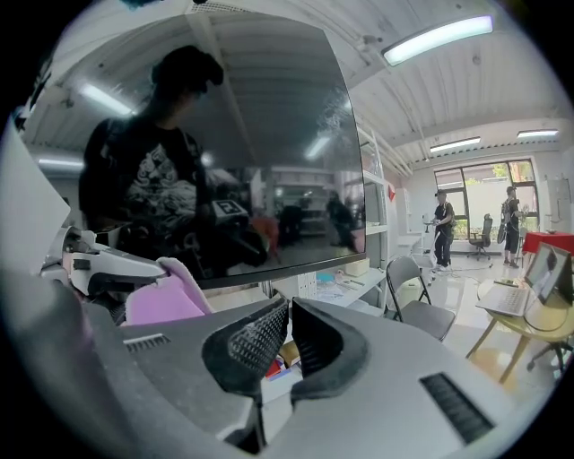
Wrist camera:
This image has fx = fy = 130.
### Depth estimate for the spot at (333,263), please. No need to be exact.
22cm

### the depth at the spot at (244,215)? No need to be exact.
17cm

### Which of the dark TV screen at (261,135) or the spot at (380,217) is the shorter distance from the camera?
the dark TV screen at (261,135)

